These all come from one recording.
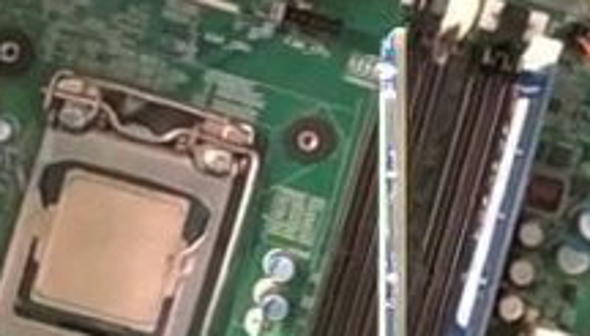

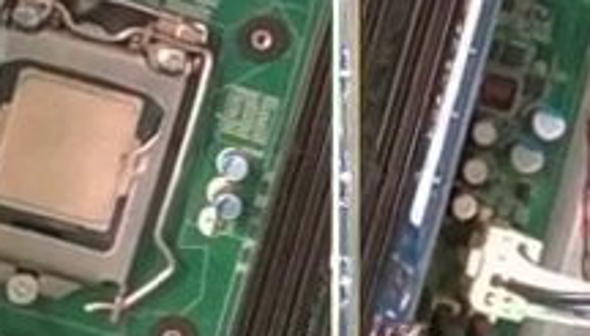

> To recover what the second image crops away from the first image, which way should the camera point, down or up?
up
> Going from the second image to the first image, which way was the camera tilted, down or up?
up
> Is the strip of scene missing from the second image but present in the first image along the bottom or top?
top
